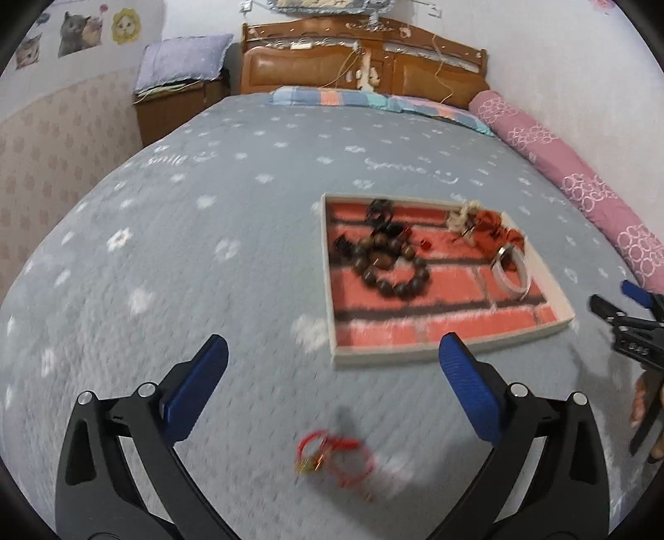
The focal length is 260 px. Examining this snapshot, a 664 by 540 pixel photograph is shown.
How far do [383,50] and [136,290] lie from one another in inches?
74.79

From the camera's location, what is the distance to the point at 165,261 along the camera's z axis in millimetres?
284

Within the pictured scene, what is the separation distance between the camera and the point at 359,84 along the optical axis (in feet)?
4.53

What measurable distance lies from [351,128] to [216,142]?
449 millimetres

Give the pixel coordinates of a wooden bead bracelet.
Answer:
[390, 266]

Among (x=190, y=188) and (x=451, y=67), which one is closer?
(x=190, y=188)

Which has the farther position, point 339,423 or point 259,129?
point 259,129

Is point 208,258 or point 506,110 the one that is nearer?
point 208,258

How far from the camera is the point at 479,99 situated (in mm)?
1236

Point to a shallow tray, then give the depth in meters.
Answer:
(422, 317), 0.258 meters

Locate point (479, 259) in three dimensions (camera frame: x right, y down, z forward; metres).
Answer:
(0.218, -0.008, 0.335)

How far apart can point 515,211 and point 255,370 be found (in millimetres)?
606

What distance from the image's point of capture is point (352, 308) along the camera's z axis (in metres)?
0.26

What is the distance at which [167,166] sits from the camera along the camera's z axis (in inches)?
19.87

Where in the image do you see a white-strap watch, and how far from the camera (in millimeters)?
[512,270], 320 millimeters

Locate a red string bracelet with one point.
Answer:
[332, 455]

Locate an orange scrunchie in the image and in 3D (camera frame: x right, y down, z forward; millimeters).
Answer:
[493,234], at (251, -47, 341)

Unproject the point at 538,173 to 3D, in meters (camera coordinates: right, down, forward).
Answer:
(0.931, -0.412, 0.818)

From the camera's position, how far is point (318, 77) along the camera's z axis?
1324 millimetres

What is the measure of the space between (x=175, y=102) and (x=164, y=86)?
0.17 meters

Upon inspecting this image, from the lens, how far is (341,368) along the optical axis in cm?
21.5

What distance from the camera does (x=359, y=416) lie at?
184 millimetres
